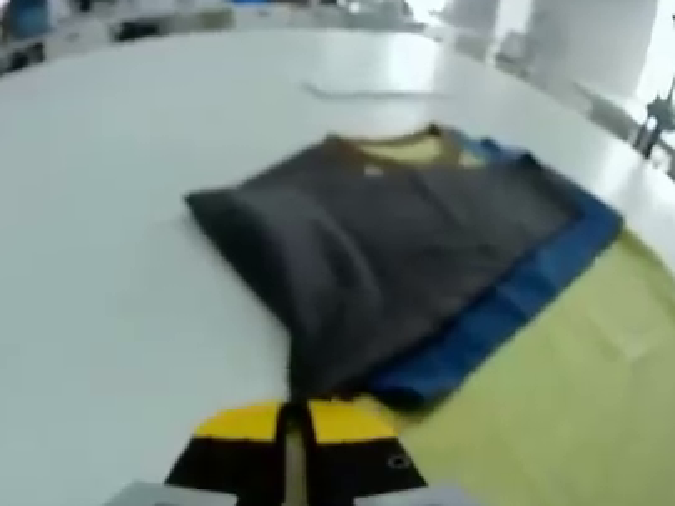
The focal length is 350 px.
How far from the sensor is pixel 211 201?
0.190 m

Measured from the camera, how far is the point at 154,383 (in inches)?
4.78

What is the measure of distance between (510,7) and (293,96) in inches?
170.85

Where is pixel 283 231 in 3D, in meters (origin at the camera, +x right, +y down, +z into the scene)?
(-0.026, -0.011, 0.172)

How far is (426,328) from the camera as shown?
152mm

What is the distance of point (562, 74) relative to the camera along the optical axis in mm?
3267

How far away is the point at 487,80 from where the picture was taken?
0.668 meters

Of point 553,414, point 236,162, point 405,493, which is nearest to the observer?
point 405,493

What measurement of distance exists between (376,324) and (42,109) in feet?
1.576

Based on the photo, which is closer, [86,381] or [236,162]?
[86,381]

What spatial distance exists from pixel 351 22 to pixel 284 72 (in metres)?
2.229

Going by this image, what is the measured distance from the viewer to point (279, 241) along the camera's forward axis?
16.7 centimetres

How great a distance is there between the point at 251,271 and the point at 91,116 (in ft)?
1.000

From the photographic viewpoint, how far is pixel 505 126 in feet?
1.424

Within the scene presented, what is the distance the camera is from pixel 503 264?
198mm

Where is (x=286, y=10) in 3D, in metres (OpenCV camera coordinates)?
(-0.275, -1.557, 1.888)
